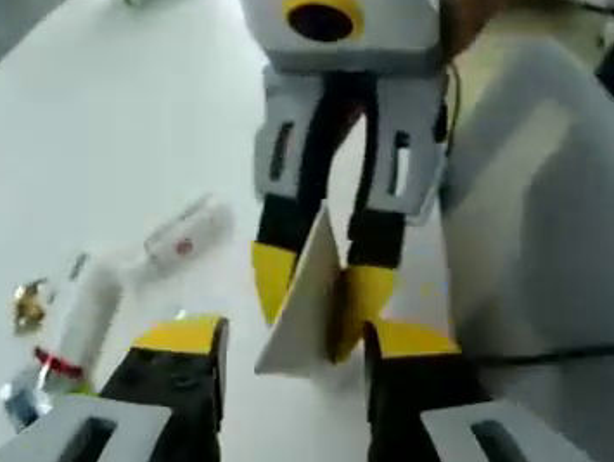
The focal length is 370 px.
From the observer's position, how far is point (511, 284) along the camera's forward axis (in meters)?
0.264

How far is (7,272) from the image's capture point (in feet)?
1.169

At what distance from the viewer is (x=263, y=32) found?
0.401 ft

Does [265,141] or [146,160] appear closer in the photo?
[265,141]

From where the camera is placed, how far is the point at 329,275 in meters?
0.134

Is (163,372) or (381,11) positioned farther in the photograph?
(381,11)

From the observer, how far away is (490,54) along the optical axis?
1579 mm

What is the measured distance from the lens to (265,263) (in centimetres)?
16.0

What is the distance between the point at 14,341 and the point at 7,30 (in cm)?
342.2

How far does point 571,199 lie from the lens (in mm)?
213

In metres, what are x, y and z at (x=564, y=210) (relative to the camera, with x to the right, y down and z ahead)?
(0.186, -0.005, 0.219)

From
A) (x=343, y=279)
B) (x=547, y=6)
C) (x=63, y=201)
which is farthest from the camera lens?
(x=547, y=6)

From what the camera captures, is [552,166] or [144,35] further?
[144,35]

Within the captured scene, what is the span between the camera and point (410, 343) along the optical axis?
99 millimetres

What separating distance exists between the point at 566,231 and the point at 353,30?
213 millimetres

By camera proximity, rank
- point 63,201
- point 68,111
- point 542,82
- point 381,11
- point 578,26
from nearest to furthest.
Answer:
point 381,11
point 542,82
point 63,201
point 68,111
point 578,26

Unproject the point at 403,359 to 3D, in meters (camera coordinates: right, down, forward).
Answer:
(0.025, 0.035, 0.092)

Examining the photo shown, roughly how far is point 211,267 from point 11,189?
39.1 centimetres

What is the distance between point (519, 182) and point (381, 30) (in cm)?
21.8

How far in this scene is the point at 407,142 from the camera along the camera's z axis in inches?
5.78

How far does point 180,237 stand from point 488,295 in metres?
0.275

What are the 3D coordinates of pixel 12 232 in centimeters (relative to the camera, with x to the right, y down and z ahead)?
(-40.0, 2.6, 39.0)

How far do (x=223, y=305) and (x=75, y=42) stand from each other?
819mm
